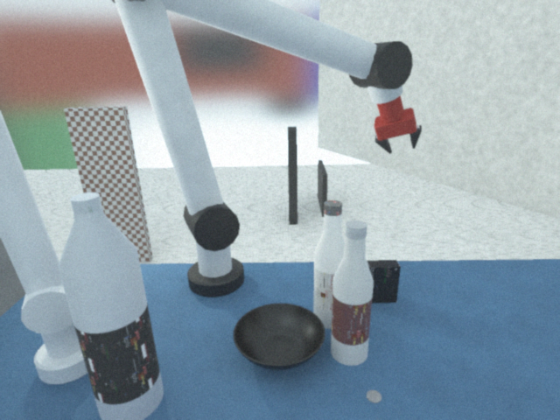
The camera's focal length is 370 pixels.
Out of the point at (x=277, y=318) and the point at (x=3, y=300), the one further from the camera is the point at (x=3, y=300).
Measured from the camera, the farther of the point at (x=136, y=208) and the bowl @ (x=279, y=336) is the point at (x=136, y=208).
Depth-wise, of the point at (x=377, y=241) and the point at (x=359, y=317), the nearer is the point at (x=359, y=317).
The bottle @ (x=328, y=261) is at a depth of 0.611 m.
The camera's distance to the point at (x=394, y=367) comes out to 0.574 m.
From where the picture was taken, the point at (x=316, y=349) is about 0.576 m away.
